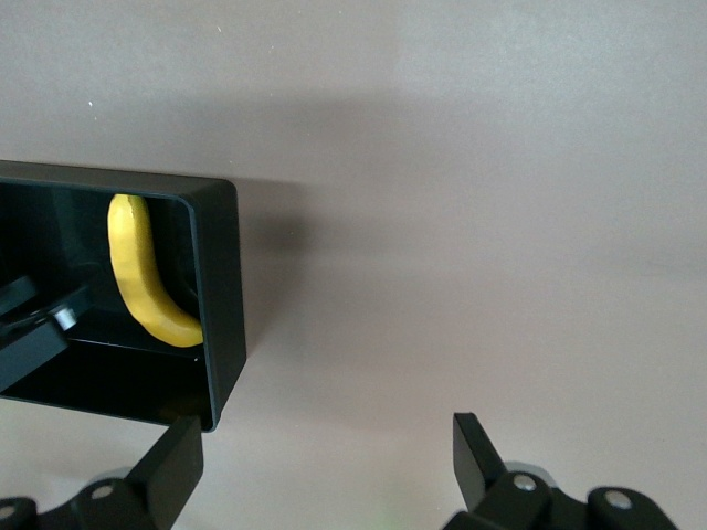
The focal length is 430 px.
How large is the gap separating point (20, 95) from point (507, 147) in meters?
0.477

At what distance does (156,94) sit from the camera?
40.2cm

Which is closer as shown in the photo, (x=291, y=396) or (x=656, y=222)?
(x=656, y=222)

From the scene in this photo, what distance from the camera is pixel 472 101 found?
359mm

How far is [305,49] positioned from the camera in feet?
1.199

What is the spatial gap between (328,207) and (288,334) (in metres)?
0.157

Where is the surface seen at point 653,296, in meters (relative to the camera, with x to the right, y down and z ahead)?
(0.278, 0.028, 0.396)

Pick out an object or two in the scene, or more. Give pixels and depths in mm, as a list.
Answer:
- box [220,298]: 407 mm

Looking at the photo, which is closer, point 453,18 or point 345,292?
point 453,18

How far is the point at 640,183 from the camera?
1.185 feet

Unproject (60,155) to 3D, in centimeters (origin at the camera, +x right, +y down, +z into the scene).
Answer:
(-31.1, -11.7, 44.4)

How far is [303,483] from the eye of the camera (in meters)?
0.572

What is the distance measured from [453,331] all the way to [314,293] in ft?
0.498

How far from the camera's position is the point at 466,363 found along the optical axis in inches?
18.01

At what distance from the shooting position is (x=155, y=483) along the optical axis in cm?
11.5

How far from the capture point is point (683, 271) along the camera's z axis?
0.383 meters

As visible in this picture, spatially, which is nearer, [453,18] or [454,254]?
[453,18]

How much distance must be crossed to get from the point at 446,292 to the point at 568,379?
0.161 m
